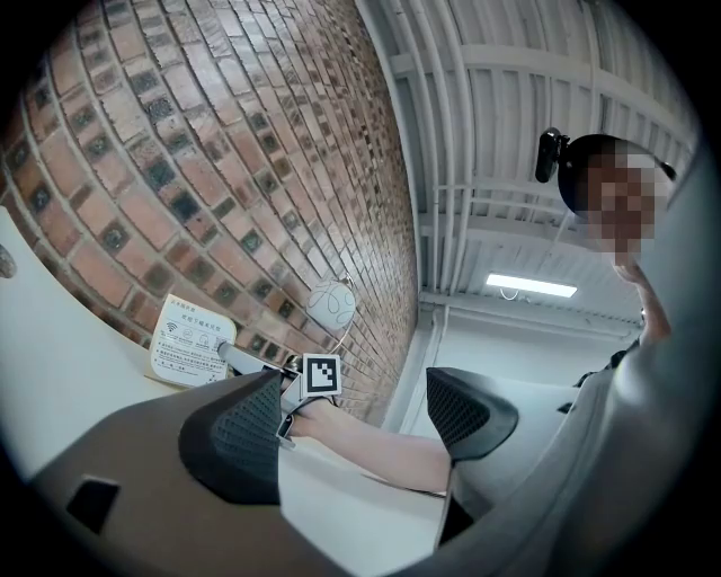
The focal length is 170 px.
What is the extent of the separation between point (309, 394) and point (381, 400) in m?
2.033

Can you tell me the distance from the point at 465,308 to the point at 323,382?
2953 mm

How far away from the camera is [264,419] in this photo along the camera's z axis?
0.201 ft

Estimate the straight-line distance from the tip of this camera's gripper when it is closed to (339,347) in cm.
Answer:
68.8

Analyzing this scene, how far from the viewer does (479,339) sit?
2.502 meters

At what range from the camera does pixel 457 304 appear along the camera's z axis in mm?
2514

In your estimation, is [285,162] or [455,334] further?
[455,334]

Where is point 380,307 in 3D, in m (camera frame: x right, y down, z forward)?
(0.159, 0.154, 1.130)

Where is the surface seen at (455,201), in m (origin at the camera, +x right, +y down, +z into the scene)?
(0.983, -0.827, 1.449)

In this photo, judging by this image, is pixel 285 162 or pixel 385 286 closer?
pixel 285 162

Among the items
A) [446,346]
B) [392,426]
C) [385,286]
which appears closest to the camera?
[385,286]

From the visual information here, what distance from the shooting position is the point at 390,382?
202.2 cm

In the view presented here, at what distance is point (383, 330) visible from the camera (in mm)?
1311

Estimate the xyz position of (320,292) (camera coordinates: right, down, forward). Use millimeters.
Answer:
(-90, 20, 419)

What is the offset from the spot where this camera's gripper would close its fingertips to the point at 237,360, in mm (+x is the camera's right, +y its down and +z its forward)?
(-181, 57, 95)

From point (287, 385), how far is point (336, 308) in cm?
21.7

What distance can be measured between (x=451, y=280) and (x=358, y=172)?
2.179 meters

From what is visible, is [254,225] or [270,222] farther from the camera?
[270,222]

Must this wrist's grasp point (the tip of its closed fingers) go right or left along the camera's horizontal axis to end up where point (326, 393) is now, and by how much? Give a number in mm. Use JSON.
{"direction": "left", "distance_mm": 54}

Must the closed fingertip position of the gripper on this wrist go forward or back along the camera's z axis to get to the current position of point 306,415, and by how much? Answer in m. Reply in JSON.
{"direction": "forward", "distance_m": 0.107}

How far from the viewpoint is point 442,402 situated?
0.228ft

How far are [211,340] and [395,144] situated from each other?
140.6 centimetres

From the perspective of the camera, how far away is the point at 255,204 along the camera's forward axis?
32.7cm

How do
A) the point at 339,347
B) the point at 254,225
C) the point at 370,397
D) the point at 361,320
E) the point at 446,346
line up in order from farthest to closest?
the point at 446,346 > the point at 370,397 > the point at 361,320 > the point at 339,347 > the point at 254,225

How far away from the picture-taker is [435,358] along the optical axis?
8.188 feet

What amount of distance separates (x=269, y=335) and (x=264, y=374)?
405 millimetres

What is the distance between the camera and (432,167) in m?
1.220
